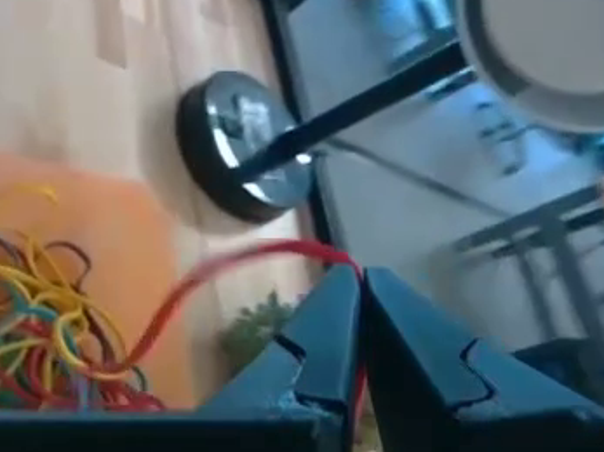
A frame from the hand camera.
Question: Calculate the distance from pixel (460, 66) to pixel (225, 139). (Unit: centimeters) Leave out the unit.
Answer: 17.7

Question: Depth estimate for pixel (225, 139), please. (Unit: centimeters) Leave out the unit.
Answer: 41.9

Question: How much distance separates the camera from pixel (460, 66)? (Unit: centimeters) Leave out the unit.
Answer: 39.1

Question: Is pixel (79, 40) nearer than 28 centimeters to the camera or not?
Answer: No

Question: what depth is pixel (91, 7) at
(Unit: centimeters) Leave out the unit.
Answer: 40.4

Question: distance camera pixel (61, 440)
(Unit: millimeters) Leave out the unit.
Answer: 35

